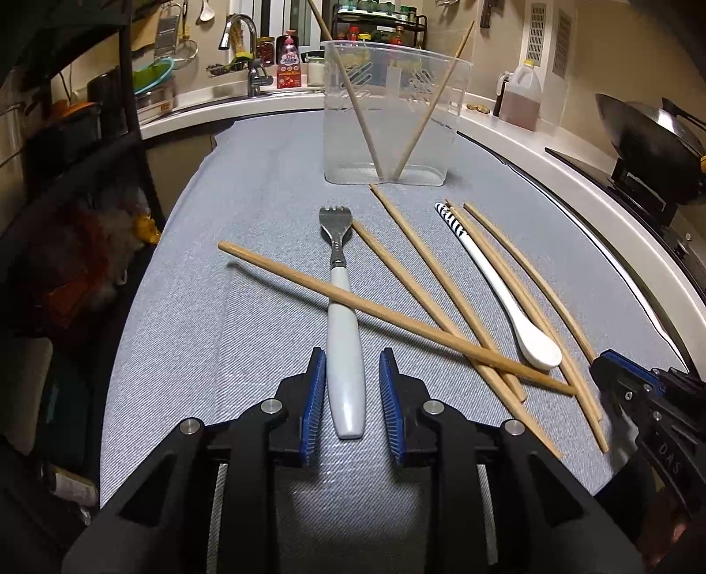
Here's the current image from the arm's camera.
Which object has the greater depth, the fork at 344,353 or the sink tap at 253,76? Reply in plain English.
=> As for the fork at 344,353 and the sink tap at 253,76, the farther away is the sink tap.
Give me the depth of the grey mat at 199,309. Report lengths in cm. Reply in plain English.
=> The range from the camera to the grey mat at 199,309 is 14.5 cm.
Camera distance of the surface at 195,261? Report lengths in cm. Reply in plain English.
=> The surface at 195,261 is at a depth of 17.5 cm.
camera to the surface at 318,203 distance pls
Report lengths in cm. Reply in plain English.
=> The surface at 318,203 lies at roughly 23.8 cm from the camera.
